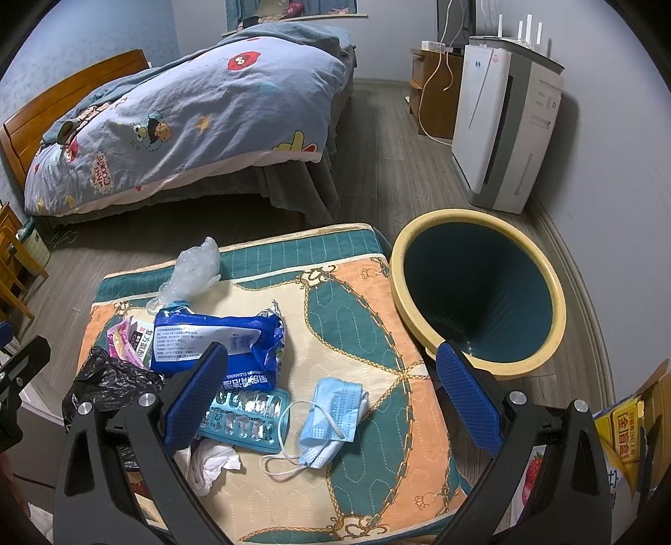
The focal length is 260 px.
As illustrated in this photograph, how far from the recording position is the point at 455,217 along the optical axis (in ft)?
1.162

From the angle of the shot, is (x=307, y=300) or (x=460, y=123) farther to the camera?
(x=460, y=123)

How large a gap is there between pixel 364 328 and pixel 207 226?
70.4 centimetres

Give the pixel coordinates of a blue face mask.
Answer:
(331, 424)

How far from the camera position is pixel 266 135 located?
41.6cm

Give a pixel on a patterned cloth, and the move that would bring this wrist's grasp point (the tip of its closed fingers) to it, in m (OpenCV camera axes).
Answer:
(369, 336), offset (0.040, 0.030, 0.145)

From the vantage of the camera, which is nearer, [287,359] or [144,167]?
[287,359]

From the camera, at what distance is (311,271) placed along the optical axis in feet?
1.102

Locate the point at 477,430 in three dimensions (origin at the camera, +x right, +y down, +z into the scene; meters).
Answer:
(0.049, 0.052, 0.065)

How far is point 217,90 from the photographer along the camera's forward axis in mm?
402

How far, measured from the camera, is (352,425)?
0.196 metres

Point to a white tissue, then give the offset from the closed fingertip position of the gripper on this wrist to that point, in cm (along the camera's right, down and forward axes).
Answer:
(210, 461), offset (-12.2, 14.9, 5.5)

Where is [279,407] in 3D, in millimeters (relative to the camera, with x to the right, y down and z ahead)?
(-52, 130, 226)

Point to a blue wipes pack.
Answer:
[218,340]

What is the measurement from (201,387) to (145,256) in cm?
87.6

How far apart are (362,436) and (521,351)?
0.263 m

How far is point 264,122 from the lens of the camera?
40.1 centimetres

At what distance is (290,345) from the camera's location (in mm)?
275

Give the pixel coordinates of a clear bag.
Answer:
(193, 273)

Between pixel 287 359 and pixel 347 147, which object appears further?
pixel 347 147

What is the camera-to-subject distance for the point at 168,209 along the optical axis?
2.821 ft

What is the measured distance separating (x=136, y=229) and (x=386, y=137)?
1239 mm

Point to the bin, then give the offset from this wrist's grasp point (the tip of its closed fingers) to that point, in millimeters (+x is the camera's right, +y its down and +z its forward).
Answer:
(478, 294), offset (275, 0, 300)
